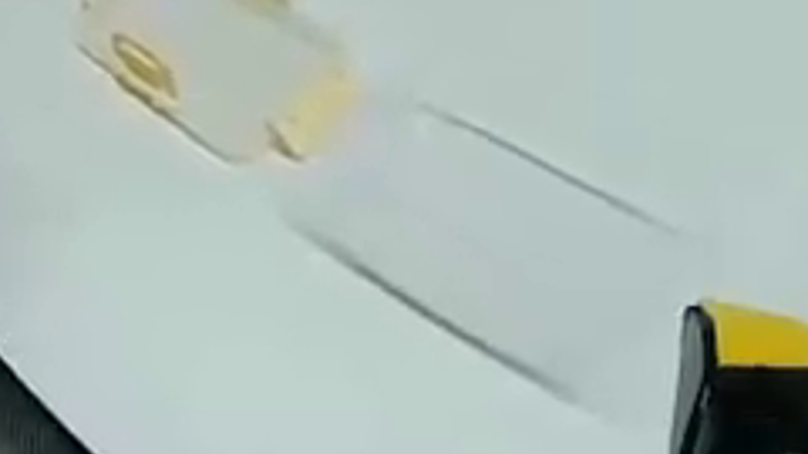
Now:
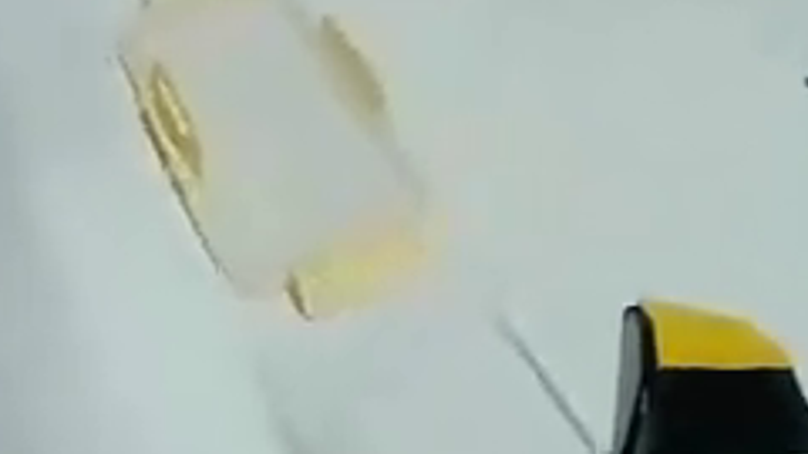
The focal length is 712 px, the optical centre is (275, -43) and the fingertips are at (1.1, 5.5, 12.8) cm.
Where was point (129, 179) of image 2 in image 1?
[123, 123]
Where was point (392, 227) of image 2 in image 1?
[330, 78]
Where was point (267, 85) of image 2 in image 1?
[200, 24]
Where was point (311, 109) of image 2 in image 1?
[236, 26]
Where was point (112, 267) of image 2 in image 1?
[139, 181]
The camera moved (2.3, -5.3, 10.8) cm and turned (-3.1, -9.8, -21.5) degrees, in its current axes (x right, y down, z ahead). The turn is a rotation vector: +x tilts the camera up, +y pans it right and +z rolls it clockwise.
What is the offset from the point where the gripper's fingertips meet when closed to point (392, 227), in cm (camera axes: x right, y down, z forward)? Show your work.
Match in image 1: (330, 78)
Lens distortion: too large to triangulate
Estimated depth ≈ 30.7 cm
Right of the camera ≈ 5.4 cm
Down from the camera ≈ 12.4 cm
From the fingertips = (right, down, depth) - fingertips = (5.4, 12.4, 30.7) - (1.1, 5.5, 12.8) = (4.3, 6.9, 17.9) cm
If I closed now, would that point be between the fingertips? no
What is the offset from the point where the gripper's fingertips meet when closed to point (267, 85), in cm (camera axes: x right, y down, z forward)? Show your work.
Match in image 1: (200, 24)
Lens distortion: small
Without the rotation = (200, 24) rotated by (3.1, 9.8, 21.5) degrees = (307, -23)
Parallax in y = -23 - 85 = -108 px
Pixels from centre = -23 - (-43) = 20 px
Depth = (focal length × move down - pixels from centre × move ahead) / parallax = (712 × (-5.3) - 20 × 10.8) / (-108) = (-3773.6 - 216) / (-108) = -3989.6 / (-108) = 36.9 cm
Right of the camera = (x - centre x) × depth / focal length = (267 - 275) × 36.9 / 712 = -0.4 cm
Down from the camera = (y - centre y) × depth / focal length = (85 - (-43)) × 36.9 / 712 = 6.6 cm
From the fingertips = (right, down, depth) - fingertips = (-0.4, 6.6, 36.9) - (1.1, 5.5, 12.8) = (-1.5, 1.1, 24.1) cm
If I closed now, would that point be between the fingertips? no
